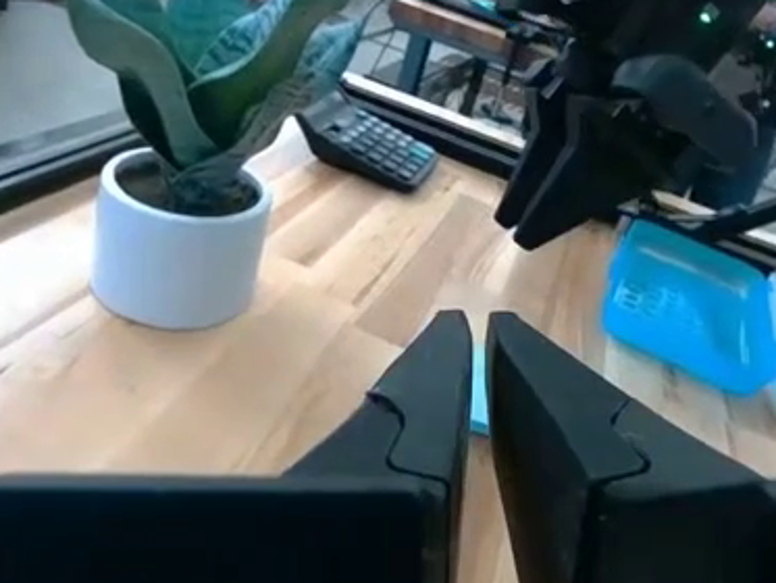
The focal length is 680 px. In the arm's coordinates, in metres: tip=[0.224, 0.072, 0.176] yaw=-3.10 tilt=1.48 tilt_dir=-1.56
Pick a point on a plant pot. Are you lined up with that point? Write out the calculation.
Plant pot: pixel (175, 261)
Where the gripper would land if it went straight down: below the image
Error right in the image ≈ -0.113 m
Error up in the image ≈ 0.238 m
Image right, in the arm's axes = (cos(yaw), sin(yaw)) = (cos(-3.10), sin(-3.10)) = (-0.999, -0.042)
Image up, in the arm's axes = (-sin(yaw), cos(yaw)) = (0.042, -0.999)
Move = error right · image right + error up · image up = -0.113 · (-0.999, -0.042) + 0.238 · (0.042, -0.999) = (0.123, -0.233) m
New position = tip + move = (0.224, 0.072) + (0.123, -0.233) = (0.347, -0.161) m
Distance to move = √(0.123² + (-0.233)²) = 0.263 m
Lined up (within 0.02 m)? 0.263 ≥ 0.02, so no
